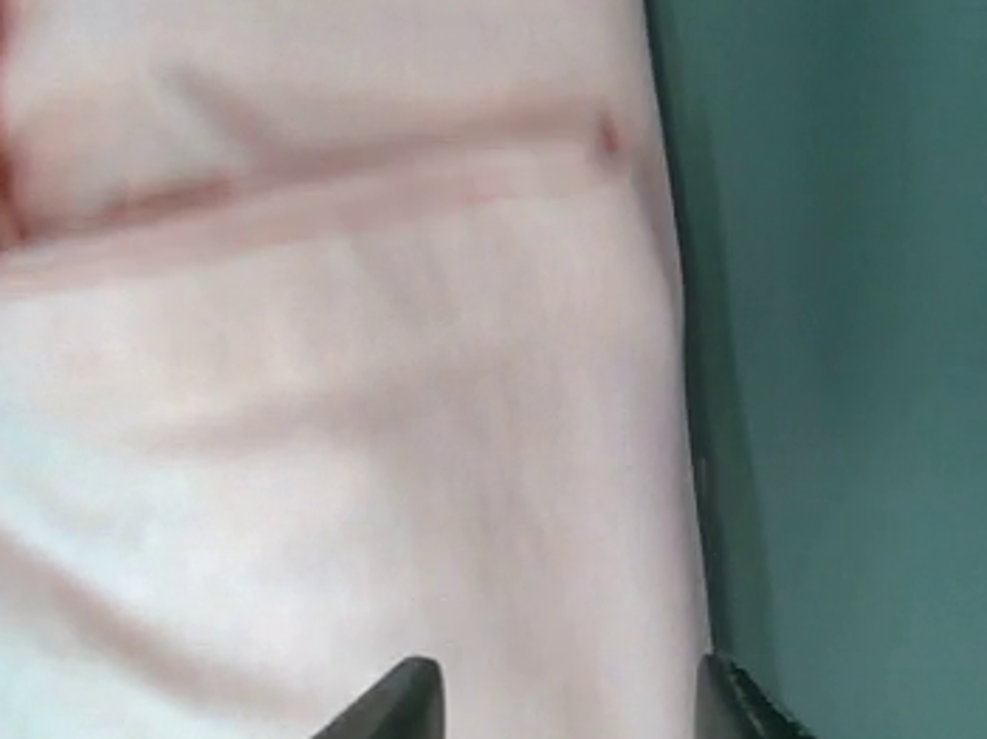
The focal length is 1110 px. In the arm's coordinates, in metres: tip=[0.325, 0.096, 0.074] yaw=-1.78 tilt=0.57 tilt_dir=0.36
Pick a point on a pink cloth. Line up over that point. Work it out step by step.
Pink cloth: at (303, 413)
Where the gripper would land: (675, 513)
Offset right in the image ~ -0.067 m
Offset up in the image ~ 0.014 m
Image right, in the arm's axes = (cos(yaw), sin(yaw)) = (cos(-1.78), sin(-1.78)) = (-0.208, -0.978)
Image up, in the arm's axes = (-sin(yaw), cos(yaw)) = (0.978, -0.208)
Move = offset right * image right + offset up * image up = -0.067 * (-0.208, -0.978) + 0.014 * (0.978, -0.208) = (0.028, 0.063) m
Goal = tip + move = (0.325, 0.096) + (0.028, 0.063) = (0.353, 0.159) m
Distance to move = sqrt(0.028**2 + 0.063**2) = 0.069 m
Lined up before moving (within 0.02 m)? 0.069 >= 0.02, so no
